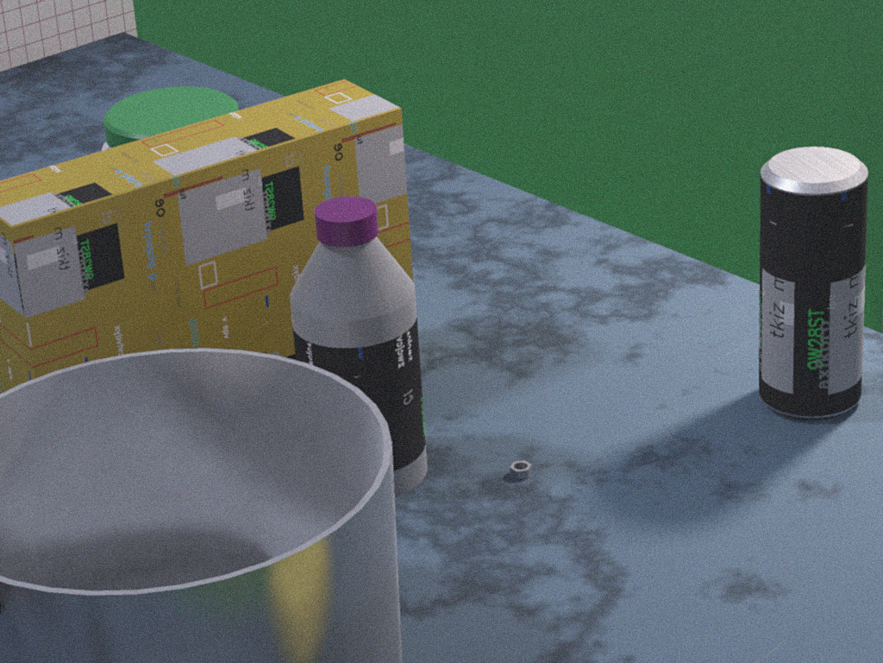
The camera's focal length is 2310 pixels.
Tell me the distance from the camera to the bottle located at (364, 325). Give it in centimetres.
110.2 centimeters
Which one is less deep in the scene, pixel (202, 280) or pixel (752, 274)?
pixel (202, 280)
which is deeper pixel (873, 288) or pixel (423, 347)
pixel (873, 288)
How far is pixel (291, 476) from me, looking through this camera (centimetres)?
106.5 centimeters
Depth estimate for the can located at (811, 282), please. Give it in centimetres.
115.3 centimeters
